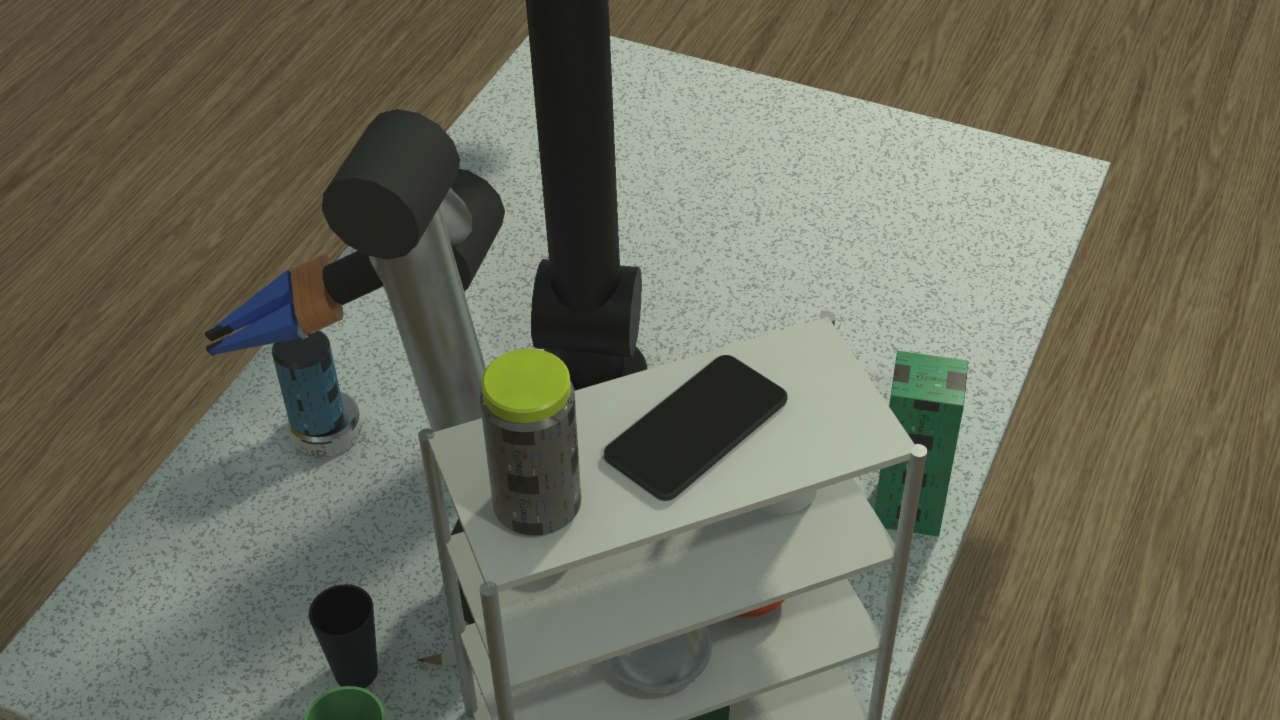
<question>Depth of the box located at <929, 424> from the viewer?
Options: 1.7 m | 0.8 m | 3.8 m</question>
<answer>1.7 m</answer>
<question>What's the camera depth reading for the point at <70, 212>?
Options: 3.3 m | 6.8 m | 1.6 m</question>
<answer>3.3 m</answer>
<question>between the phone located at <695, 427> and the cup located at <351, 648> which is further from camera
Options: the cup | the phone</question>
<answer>the cup</answer>
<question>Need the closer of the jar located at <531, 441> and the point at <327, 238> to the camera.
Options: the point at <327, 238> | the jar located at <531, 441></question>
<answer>the jar located at <531, 441></answer>
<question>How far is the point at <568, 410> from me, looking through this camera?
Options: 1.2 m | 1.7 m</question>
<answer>1.2 m</answer>
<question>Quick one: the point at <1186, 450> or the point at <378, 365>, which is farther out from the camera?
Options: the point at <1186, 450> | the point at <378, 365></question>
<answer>the point at <1186, 450></answer>
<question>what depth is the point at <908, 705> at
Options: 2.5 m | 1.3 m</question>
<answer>2.5 m</answer>
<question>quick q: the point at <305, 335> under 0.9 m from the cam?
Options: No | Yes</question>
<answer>No</answer>
